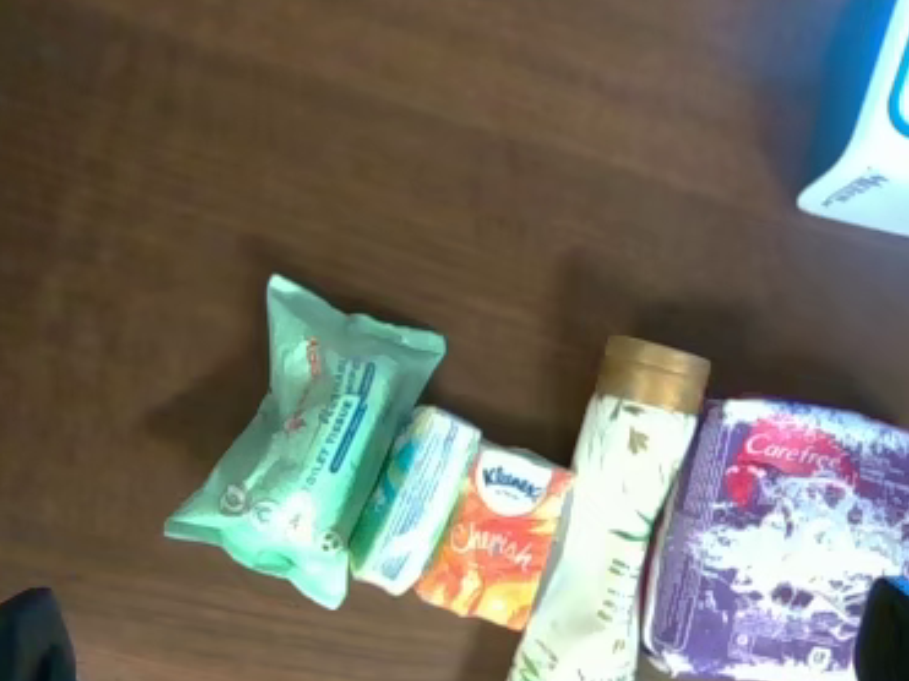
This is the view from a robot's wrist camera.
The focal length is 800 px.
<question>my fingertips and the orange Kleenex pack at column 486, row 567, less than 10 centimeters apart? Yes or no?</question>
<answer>no</answer>
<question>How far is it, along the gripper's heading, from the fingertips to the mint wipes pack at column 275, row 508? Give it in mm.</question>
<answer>about 187 millimeters</answer>
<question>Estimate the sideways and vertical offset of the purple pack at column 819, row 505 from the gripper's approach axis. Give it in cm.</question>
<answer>right 14.7 centimeters, then down 13.5 centimeters</answer>
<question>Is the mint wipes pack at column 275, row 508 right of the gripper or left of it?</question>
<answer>left</answer>
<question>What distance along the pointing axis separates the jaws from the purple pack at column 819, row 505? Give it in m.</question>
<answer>about 0.201 meters</answer>
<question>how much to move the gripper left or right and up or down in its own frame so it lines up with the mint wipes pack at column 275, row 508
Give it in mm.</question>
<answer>left 78 millimeters, then down 127 millimeters</answer>
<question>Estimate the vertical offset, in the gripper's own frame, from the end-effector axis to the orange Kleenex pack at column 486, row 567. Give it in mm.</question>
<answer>down 166 millimeters</answer>
